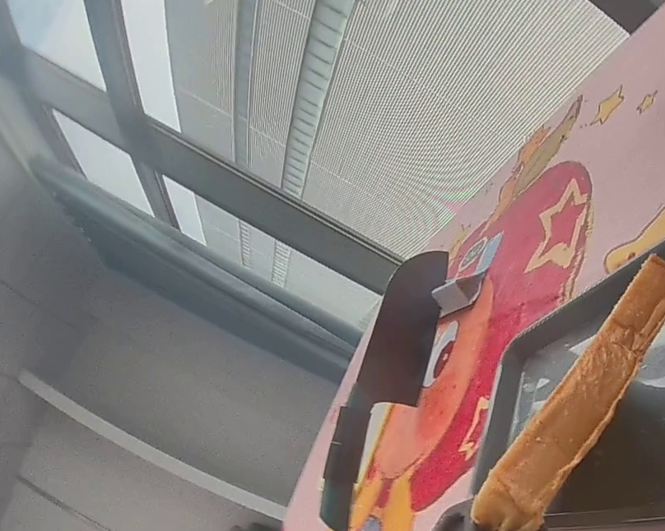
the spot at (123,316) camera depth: 3.89 m
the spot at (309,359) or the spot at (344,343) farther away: the spot at (309,359)
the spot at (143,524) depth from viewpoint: 3.40 m
